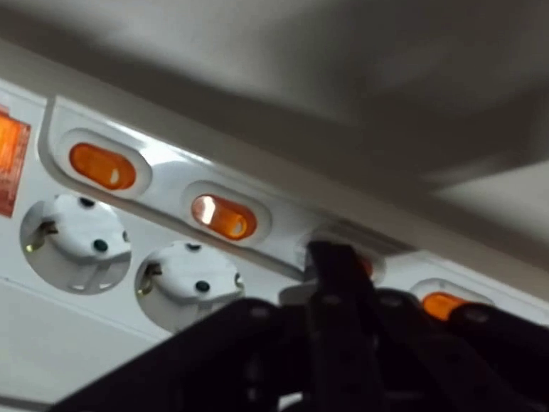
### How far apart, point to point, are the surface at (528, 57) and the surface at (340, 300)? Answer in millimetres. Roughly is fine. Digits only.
117

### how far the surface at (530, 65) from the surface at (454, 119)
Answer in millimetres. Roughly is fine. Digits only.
30

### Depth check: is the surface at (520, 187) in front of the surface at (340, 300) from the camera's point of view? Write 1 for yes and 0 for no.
0

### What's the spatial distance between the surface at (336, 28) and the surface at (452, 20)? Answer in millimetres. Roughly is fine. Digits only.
38

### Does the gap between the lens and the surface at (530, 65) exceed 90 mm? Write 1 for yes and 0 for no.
1

